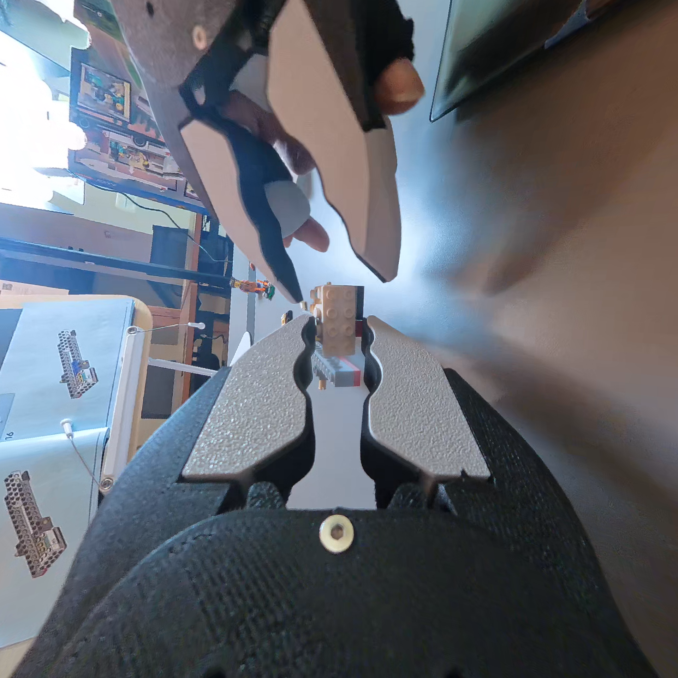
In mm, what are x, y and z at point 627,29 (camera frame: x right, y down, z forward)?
(98, -105, 97)

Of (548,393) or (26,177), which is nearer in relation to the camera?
(548,393)

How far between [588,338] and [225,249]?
2.323 m

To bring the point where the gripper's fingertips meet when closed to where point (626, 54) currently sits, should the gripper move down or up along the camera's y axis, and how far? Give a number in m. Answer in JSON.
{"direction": "up", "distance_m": 0.088}

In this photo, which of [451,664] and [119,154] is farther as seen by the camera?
[119,154]

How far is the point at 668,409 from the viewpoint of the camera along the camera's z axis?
3.23 inches

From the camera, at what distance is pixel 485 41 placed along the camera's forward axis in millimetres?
129

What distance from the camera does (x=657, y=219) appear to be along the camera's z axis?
8.7 centimetres

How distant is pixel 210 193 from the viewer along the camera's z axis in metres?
0.138

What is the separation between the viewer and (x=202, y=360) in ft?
5.393

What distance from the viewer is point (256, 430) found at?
0.073 m

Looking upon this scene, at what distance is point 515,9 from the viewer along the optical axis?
0.118m

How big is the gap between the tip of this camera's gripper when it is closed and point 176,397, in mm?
1982

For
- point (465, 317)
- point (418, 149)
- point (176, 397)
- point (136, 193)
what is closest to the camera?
point (465, 317)

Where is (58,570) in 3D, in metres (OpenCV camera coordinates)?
(-0.269, 0.222, 0.273)

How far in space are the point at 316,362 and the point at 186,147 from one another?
119 mm

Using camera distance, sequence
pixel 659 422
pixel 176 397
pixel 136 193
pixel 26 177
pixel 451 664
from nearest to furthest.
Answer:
pixel 451 664
pixel 659 422
pixel 136 193
pixel 26 177
pixel 176 397

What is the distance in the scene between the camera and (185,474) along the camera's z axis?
63 millimetres

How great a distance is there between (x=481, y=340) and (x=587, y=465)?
0.191 feet

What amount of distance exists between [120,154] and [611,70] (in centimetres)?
57.9

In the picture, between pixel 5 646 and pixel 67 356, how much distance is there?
0.909 ft

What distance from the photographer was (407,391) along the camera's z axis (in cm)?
8.6

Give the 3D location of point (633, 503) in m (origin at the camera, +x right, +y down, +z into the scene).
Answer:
(0.089, 0.050, 0.086)

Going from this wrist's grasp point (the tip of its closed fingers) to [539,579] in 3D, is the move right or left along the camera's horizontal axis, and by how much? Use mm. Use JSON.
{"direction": "right", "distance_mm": 32}

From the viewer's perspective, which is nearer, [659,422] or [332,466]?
[659,422]

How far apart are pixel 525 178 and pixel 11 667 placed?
0.633 metres

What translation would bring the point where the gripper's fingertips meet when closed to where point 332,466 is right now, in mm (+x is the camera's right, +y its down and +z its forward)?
(-5, 111, 83)
